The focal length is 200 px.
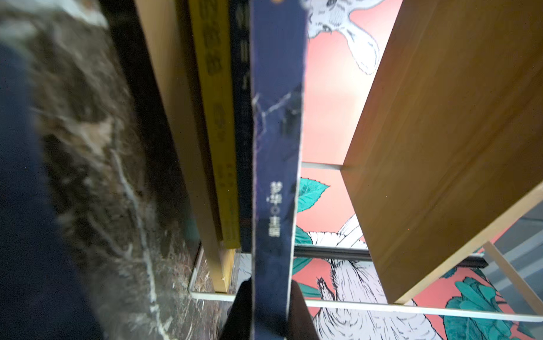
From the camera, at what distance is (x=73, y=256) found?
67mm

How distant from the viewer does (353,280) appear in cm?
71.6

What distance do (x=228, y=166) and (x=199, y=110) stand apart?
0.028m

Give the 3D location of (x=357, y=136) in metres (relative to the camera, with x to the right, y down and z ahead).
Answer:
(0.126, -0.045, 0.294)

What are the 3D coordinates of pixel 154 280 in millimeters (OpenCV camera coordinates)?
(-75, 65, 122)

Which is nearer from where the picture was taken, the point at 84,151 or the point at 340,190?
the point at 84,151

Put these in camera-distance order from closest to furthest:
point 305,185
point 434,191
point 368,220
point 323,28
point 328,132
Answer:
point 434,191, point 368,220, point 323,28, point 328,132, point 305,185

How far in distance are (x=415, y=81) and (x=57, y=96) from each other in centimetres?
24.1

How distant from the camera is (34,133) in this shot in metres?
0.054

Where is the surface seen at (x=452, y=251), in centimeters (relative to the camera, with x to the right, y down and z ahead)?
(12.2, 5.2, 13.6)

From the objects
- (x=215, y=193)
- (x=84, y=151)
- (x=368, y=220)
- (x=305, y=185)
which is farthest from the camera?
(x=305, y=185)

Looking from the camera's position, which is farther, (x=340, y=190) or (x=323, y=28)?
(x=340, y=190)

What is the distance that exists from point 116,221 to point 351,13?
17.06 inches

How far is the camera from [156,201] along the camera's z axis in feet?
0.389

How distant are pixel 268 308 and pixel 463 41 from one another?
0.201 metres

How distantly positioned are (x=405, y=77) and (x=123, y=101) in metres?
0.236

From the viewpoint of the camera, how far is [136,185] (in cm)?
9.9

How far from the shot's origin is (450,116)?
0.148 metres

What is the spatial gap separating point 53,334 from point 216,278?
0.112 meters

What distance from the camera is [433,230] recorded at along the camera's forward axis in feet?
0.498

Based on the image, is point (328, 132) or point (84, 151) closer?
point (84, 151)

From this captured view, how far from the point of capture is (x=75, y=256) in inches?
2.67

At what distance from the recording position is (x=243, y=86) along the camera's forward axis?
0.075 meters
